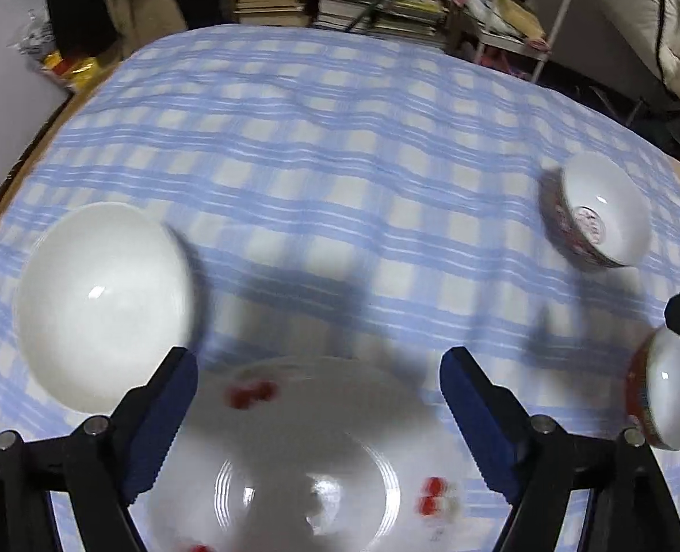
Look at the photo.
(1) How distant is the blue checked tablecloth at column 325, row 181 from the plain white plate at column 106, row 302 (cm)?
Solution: 19.6 centimetres
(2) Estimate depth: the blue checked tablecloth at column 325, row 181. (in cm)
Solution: 27.6 centimetres
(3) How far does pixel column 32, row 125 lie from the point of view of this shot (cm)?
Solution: 75.6 centimetres
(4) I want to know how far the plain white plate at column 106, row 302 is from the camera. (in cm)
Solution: 22.4 centimetres
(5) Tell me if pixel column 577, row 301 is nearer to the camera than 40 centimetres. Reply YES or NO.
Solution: YES
